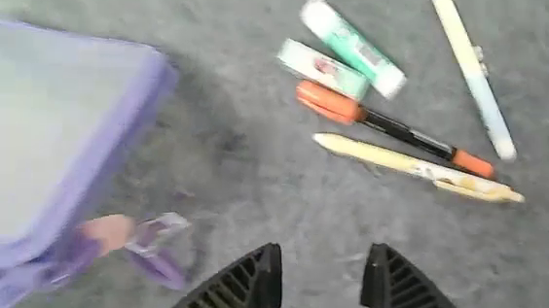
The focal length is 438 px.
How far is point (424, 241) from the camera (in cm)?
29.3
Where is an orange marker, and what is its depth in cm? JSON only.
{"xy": [388, 124], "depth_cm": 29.8}
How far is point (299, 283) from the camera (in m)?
0.29
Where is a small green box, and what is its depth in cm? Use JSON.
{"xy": [323, 69], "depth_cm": 28.8}
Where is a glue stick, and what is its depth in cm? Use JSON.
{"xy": [352, 46], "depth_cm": 28.8}
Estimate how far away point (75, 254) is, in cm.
16.7
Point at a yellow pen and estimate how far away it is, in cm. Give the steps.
Position in the image: (413, 167)
Endpoints: (313, 138), (523, 201)
Size in pixels = √((523 - 313)² + (201 - 138)²) = 219 px
Actual size ≈ 14.8 cm
Depth = focal length × actual size / size in pixels = 438 × 14.8 / 219 = 29.6 cm
